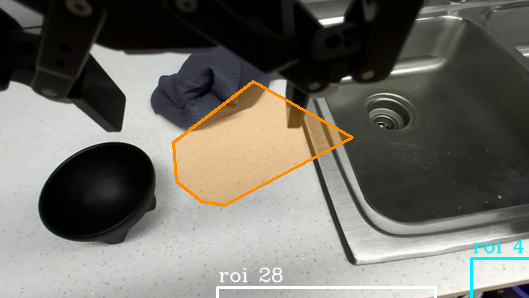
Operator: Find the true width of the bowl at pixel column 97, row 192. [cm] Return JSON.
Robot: {"value_cm": 12.6}
